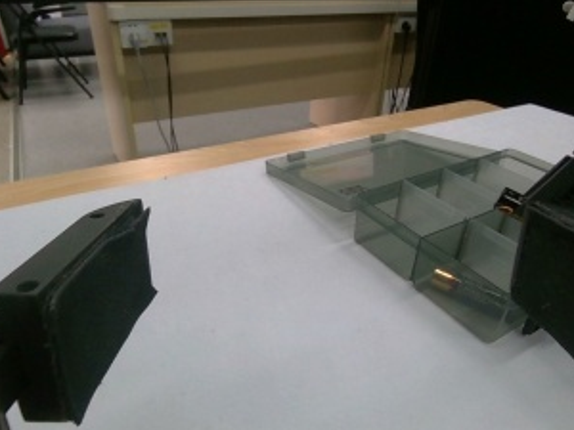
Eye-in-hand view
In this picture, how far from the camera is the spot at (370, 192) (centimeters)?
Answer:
Its depth is about 33 cm.
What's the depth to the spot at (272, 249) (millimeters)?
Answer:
Somewhere near 325 mm.
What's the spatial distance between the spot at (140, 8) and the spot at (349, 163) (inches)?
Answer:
Looks like 50 in.
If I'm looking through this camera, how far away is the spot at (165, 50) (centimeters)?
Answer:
Approximately 151 cm.
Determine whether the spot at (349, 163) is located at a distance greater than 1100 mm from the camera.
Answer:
No.
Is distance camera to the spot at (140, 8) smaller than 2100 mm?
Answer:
Yes.
